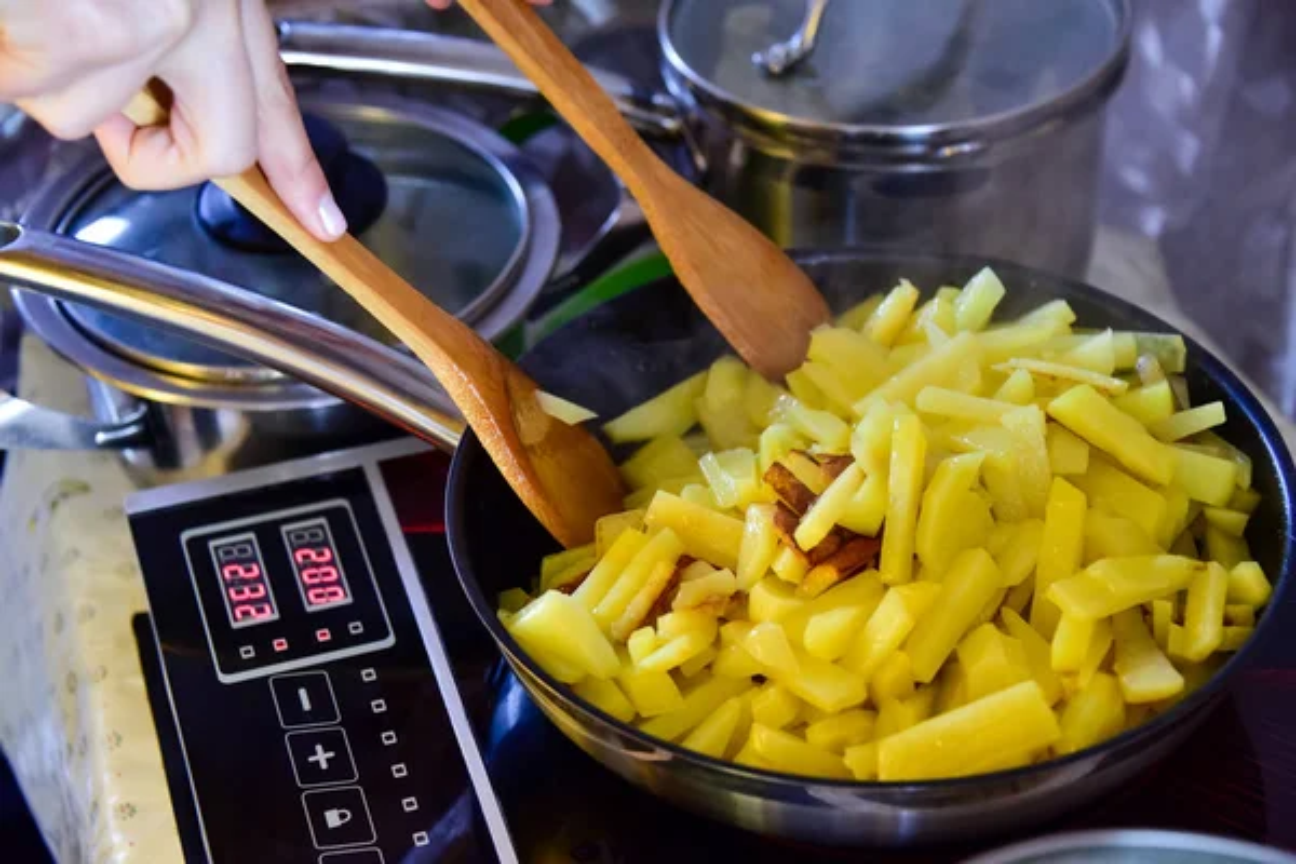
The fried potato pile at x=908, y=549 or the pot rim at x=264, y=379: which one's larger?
The fried potato pile
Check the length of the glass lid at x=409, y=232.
Around 7.7 inches
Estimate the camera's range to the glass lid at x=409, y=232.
Around 35.3 inches
